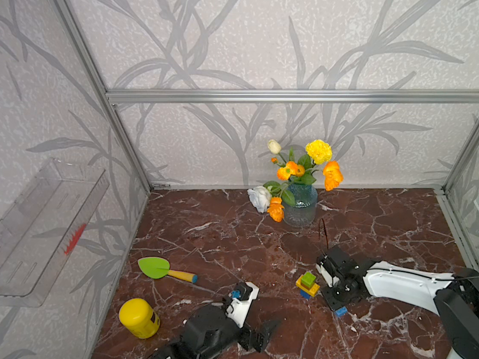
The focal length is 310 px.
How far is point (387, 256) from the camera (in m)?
1.044
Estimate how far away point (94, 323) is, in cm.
93.9
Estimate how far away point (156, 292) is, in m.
0.954
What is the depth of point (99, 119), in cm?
96.7
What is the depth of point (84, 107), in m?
0.896
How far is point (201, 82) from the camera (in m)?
0.948
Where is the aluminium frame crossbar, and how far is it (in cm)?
(110, 98), 95.0 cm
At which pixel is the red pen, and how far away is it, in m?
(73, 240), 0.683 m
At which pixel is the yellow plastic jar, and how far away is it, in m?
(137, 315), 0.799 m
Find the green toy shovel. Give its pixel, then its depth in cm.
(154, 267), 100.4 cm
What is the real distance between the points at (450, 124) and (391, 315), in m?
0.669
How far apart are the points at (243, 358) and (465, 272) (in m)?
0.591
